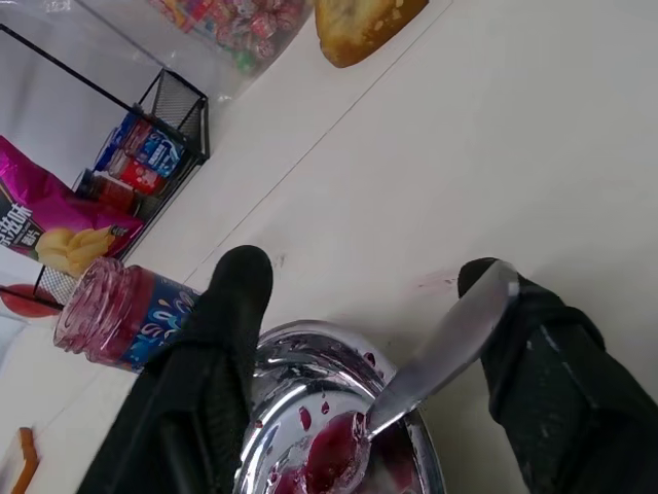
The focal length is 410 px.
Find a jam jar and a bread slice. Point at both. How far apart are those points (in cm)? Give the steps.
Jam jar: at (121, 313), depth: about 21.6 cm
Bread slice: at (353, 26), depth: about 28.5 cm
Difference in the image plane: about 23.1 cm
Depth difference = 28.5 - 21.6 = 6.9 cm
Straight-line distance = sqrt(difference in the image plane^2 + depth difference^2) = sqrt(23.1^2 + 6.9^2) = 24.1 cm
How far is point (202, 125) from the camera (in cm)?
50.5
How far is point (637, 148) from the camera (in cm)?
12.2
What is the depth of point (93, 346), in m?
0.211
